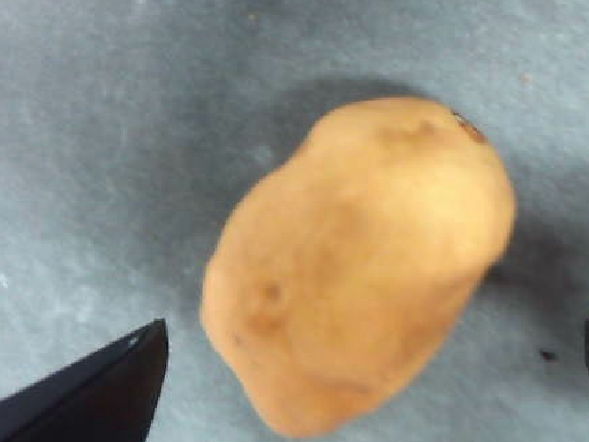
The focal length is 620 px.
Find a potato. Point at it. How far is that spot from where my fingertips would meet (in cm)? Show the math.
Where the fingertips would meet: at (378, 337), depth: about 13.3 cm
Potato: at (357, 259), depth: about 13.8 cm
Ahead = object depth - fingertip depth = 13.8 - 13.3 = 0.5 cm
Right of the fingertips: about -0.5 cm
Down from the fingertips: about -1.6 cm
Distance = sqrt(ahead^2 + right^2 + down^2) = sqrt(0.5^2 + (-0.5)^2 + (-1.6)^2) = 1.7 cm
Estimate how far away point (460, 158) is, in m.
0.144
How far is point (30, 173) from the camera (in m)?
0.255
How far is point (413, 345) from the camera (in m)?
0.146
